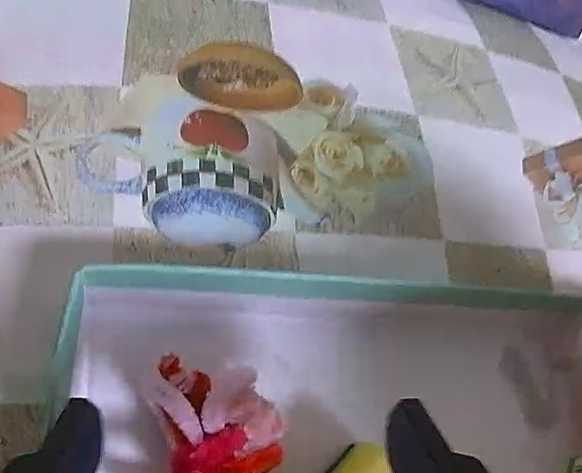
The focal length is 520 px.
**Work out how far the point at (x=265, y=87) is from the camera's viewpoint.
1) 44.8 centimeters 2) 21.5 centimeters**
2

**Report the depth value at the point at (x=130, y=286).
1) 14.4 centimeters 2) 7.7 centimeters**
1

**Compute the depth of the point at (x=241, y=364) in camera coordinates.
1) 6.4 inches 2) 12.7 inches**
1

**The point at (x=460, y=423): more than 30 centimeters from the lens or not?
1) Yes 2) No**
2

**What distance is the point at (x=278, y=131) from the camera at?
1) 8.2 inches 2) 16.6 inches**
1

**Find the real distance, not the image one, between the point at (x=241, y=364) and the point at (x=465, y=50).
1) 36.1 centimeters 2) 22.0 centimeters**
2

